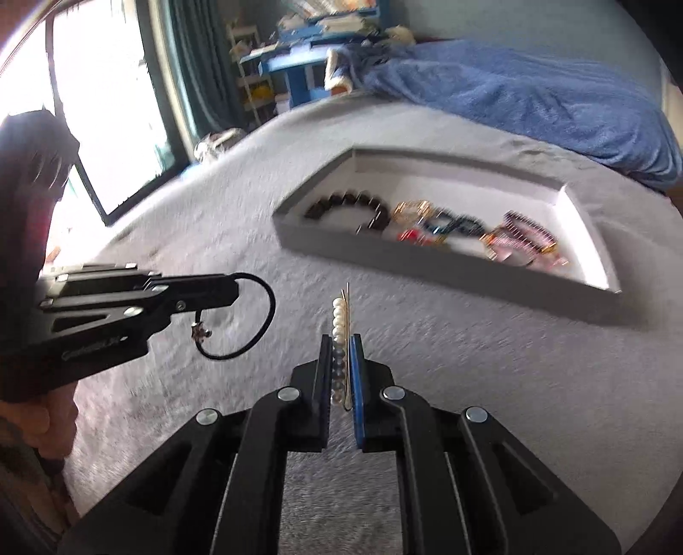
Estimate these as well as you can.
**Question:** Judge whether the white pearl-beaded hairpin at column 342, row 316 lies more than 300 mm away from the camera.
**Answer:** Nope.

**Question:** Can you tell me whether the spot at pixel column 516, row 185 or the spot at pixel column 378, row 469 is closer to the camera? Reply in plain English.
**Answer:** Should be the spot at pixel column 378, row 469.

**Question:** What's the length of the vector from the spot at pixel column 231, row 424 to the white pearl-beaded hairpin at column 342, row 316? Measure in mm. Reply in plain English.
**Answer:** About 80 mm.

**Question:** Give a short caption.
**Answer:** Grippers sorting hair accessories on a bed

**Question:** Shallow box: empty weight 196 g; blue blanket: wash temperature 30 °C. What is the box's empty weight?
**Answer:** 196 g

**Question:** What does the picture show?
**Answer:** A dark gripper holds a pearl-beaded hairpin above a grey bed, with a second gripper holding a black hair tie at the left and a shallow box of hair ties and other accessories behind.

